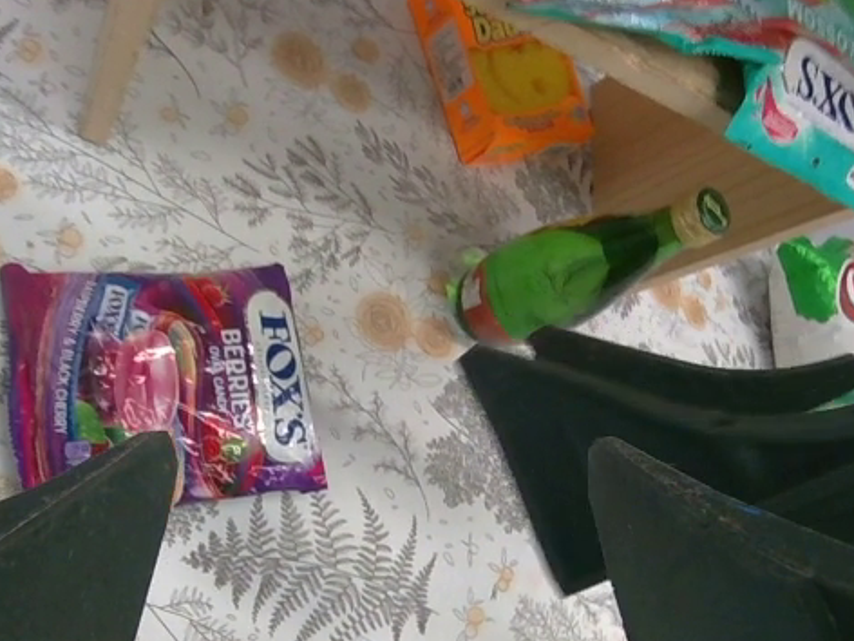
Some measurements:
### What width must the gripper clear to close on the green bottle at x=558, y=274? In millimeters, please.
51

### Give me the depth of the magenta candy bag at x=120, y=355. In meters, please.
0.346

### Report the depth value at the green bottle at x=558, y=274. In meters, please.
0.411

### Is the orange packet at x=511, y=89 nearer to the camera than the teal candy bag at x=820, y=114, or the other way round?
teal candy bag

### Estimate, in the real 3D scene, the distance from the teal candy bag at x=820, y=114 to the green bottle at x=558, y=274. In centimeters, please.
14.7

